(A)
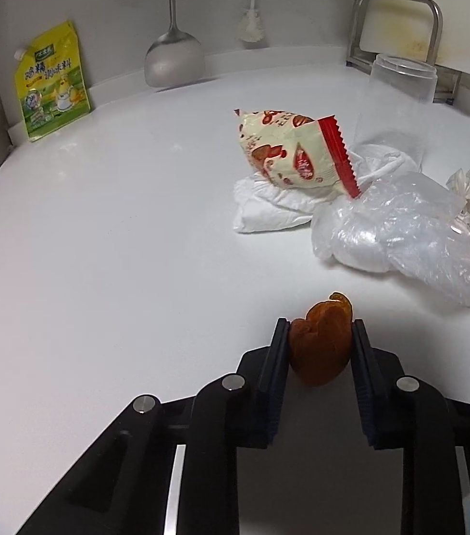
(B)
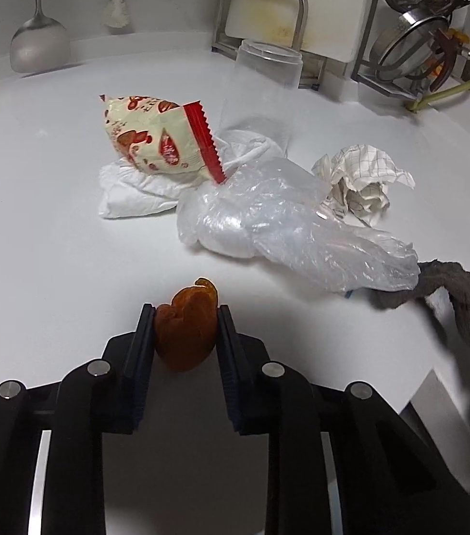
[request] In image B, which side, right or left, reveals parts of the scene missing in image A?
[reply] Right
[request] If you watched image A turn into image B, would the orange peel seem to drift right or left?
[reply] Left
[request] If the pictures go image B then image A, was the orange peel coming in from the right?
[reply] No
